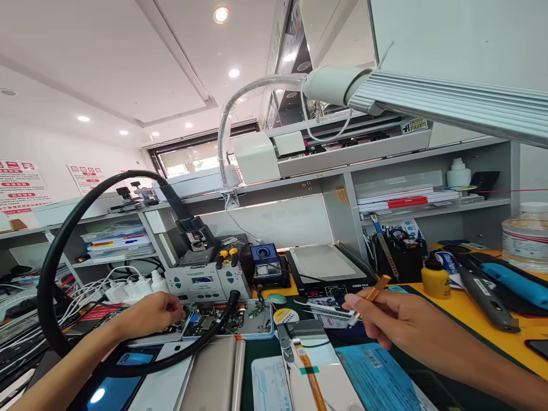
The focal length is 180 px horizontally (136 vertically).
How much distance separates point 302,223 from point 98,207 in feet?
2.070

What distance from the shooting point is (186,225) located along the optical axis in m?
0.428

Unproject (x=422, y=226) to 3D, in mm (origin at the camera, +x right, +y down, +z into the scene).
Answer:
(414, 79, 624)

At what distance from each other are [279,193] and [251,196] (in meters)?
0.097

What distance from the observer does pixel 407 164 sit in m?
0.554

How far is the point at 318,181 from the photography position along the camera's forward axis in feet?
2.040

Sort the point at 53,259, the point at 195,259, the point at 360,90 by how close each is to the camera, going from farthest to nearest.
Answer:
1. the point at 195,259
2. the point at 53,259
3. the point at 360,90

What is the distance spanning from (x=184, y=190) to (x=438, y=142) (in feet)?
1.886

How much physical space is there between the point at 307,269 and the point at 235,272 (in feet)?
0.575

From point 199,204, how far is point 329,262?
46.1cm

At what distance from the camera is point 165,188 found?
0.380 m

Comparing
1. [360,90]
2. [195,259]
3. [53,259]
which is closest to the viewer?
[360,90]

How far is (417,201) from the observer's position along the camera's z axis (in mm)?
479

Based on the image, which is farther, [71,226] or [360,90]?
[71,226]

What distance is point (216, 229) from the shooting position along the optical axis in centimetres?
65.1

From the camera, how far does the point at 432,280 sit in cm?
40.6

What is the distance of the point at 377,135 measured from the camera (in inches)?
20.63

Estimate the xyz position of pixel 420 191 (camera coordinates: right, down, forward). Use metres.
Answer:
(0.323, -0.041, 0.493)

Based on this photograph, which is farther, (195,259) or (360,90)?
(195,259)

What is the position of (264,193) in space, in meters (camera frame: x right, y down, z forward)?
(-0.034, -0.053, 0.631)

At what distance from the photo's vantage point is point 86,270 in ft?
1.648

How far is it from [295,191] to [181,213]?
372 mm
